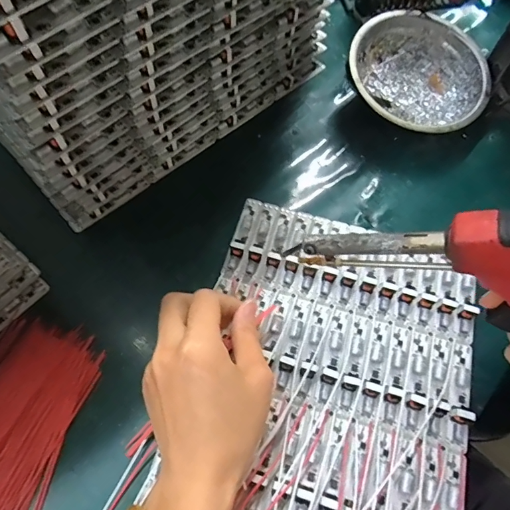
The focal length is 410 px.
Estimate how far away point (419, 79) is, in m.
0.370
